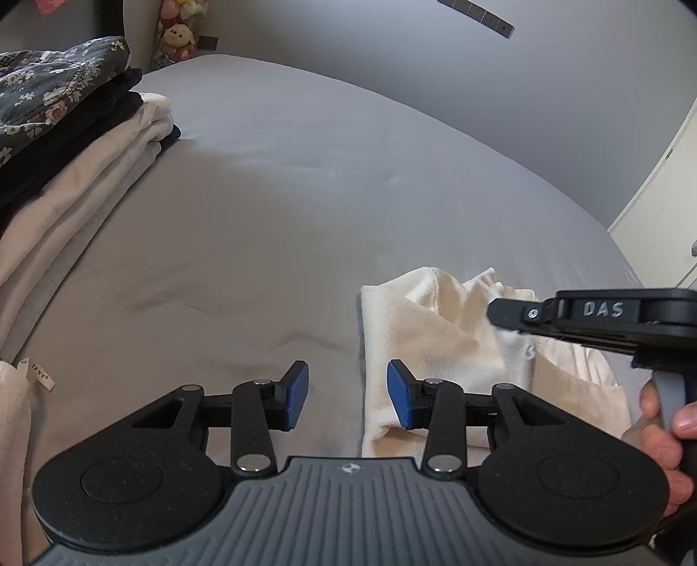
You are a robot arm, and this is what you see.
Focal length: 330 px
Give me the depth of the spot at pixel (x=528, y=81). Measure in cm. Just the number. 133
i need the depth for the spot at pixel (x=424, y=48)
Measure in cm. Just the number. 132
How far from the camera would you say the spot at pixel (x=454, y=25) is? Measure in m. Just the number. 1.20
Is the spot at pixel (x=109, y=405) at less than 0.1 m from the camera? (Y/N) N
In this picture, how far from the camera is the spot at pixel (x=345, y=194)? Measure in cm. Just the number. 42
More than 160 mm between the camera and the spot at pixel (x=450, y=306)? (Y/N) Y
